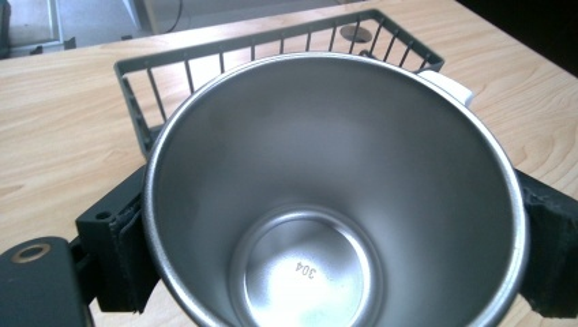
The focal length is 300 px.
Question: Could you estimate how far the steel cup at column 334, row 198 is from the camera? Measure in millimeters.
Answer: 115 mm

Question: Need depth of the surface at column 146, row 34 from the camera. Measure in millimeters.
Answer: 1519 mm

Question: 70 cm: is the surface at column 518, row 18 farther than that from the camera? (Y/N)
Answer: Y

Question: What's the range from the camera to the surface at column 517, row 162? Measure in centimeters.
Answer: 31.5 cm

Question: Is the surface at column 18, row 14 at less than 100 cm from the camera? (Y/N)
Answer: N

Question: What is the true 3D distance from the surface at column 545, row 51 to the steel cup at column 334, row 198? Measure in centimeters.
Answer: 128.5 cm

